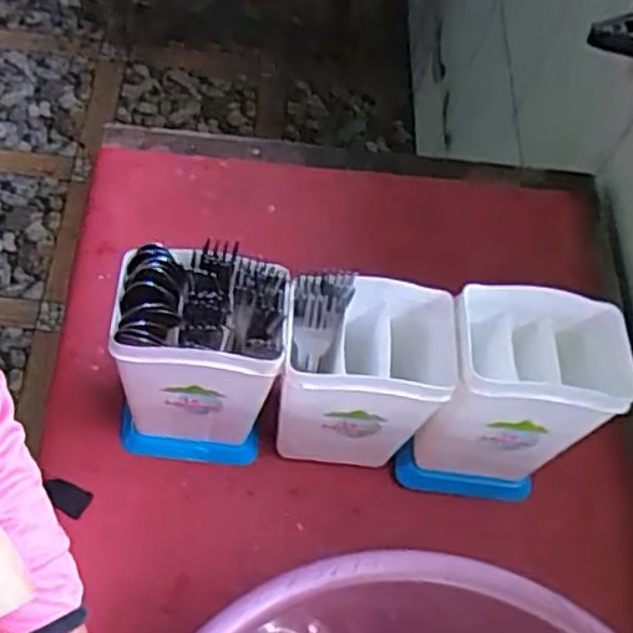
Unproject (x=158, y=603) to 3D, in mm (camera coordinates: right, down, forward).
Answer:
(-121, 222, 564)

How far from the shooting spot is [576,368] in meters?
0.631

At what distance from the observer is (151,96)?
6.131ft

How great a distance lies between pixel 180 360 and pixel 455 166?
49.0cm

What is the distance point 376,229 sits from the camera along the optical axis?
0.861m

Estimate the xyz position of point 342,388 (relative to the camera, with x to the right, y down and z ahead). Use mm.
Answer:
(17, 51, 544)

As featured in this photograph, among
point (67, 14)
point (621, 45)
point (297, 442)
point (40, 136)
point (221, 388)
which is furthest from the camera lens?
point (67, 14)

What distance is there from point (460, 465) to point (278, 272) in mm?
231

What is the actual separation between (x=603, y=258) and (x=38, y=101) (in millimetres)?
1373

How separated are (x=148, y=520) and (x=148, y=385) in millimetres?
124

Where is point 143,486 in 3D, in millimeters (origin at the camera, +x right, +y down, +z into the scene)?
(-145, 143, 624)

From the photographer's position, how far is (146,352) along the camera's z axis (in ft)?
1.696

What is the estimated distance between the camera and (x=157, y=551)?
59.1cm

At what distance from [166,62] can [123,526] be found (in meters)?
1.553

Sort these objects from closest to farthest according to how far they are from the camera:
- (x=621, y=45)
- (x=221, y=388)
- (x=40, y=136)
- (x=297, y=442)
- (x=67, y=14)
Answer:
(x=221, y=388) → (x=297, y=442) → (x=621, y=45) → (x=40, y=136) → (x=67, y=14)

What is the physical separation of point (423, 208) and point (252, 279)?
0.373m

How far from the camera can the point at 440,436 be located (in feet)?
2.002

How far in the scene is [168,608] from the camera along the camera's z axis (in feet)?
1.844

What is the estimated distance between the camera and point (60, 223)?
1.622m

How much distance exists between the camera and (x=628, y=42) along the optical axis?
2.808 ft

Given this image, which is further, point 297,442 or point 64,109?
point 64,109
